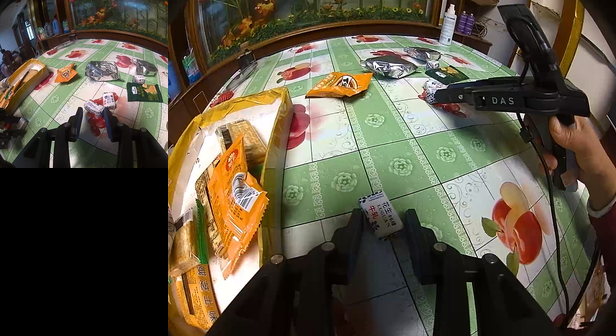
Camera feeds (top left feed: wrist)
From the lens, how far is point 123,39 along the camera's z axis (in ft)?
2.811

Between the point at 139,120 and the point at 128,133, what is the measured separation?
8.0 cm

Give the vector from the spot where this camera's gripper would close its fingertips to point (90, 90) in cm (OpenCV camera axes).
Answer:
(0.1, -3.0, 5.0)

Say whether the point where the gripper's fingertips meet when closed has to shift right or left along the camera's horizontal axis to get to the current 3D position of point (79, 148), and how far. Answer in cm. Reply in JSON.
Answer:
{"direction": "left", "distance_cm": 2.5}

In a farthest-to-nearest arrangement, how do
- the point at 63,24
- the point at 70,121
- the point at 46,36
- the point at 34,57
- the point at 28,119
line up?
the point at 34,57 > the point at 46,36 > the point at 63,24 > the point at 28,119 > the point at 70,121

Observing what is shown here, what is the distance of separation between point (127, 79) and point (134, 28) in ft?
3.421

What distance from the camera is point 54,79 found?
9.08 inches

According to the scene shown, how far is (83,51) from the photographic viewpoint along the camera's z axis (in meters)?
0.348

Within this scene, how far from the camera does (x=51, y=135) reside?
66 millimetres

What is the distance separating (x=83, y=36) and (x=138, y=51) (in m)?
1.092

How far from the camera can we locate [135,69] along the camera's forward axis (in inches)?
8.02

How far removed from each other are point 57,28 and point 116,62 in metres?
1.563

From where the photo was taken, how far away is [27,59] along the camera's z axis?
3135mm

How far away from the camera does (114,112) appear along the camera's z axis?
0.129 meters

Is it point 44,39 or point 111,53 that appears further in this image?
point 44,39

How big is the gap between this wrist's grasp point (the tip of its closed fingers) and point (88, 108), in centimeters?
0.9

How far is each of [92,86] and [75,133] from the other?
126mm

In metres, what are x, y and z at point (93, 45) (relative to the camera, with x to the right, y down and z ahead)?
(0.049, -0.203, 0.386)

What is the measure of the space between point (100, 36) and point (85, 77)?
3.518 feet

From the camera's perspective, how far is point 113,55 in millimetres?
283

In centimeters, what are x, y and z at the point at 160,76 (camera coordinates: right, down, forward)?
(23.6, -2.8, 16.4)

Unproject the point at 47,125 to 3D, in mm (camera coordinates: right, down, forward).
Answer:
(-76, 82, 132)

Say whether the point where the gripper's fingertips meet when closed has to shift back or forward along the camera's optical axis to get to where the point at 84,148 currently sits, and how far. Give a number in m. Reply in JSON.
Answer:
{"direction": "back", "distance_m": 0.031}

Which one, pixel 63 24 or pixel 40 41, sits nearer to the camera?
pixel 63 24

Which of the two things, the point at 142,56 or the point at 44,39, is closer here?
the point at 142,56

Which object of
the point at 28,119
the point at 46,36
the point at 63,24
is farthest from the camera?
the point at 46,36

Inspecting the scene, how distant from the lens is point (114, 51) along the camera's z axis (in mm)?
305
